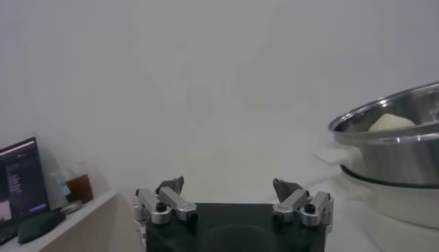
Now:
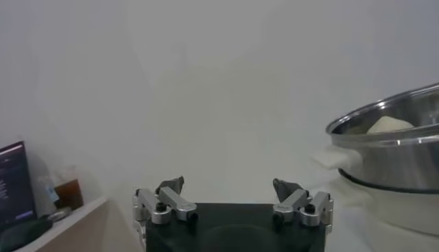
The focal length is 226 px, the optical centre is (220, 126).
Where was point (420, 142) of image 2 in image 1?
[419, 139]
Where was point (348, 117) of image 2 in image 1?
[351, 114]
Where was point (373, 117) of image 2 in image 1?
[375, 114]
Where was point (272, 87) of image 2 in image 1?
[276, 84]
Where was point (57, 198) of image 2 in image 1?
[69, 192]
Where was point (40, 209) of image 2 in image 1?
[53, 203]
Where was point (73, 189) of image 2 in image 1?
[83, 183]
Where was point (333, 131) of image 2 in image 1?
[335, 129]
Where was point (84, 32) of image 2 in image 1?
[92, 31]
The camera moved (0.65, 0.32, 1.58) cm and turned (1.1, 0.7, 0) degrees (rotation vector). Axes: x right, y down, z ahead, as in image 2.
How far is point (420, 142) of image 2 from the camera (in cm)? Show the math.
Same point in image 1: (419, 139)
Lens distortion: small
Without the rotation = (419, 139) rotated by (-1.1, -0.7, 0) degrees = (414, 143)
Shift in x = 414 − 420 = -6 px, too small to triangulate
Depth by eye ≈ 23.7 cm
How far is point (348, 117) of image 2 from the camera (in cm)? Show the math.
Same point in image 1: (351, 114)
Lens distortion: small
Without the rotation = (351, 114) rotated by (-1.1, -0.7, 0) degrees = (347, 118)
Shift in x = 347 − 348 = -1 px, too small to triangulate
Depth by eye ≈ 43.9 cm
